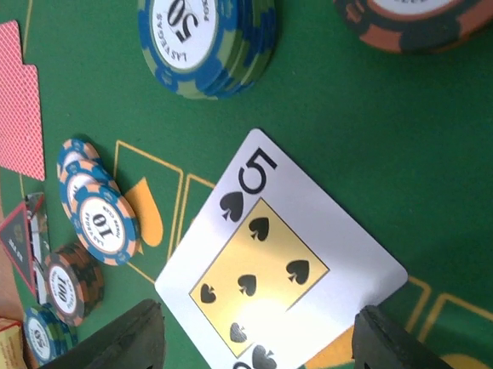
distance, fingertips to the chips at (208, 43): 3 inches
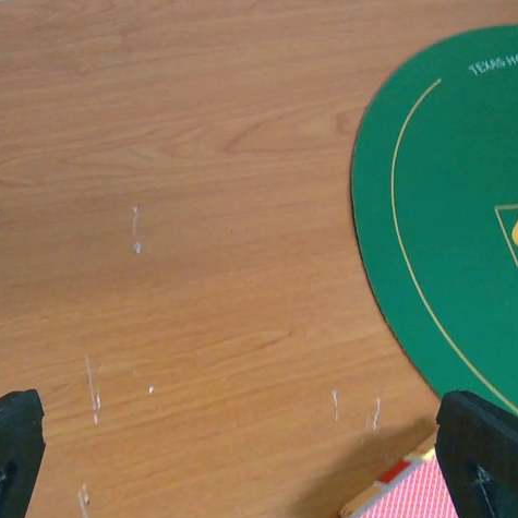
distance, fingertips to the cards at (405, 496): 8 inches
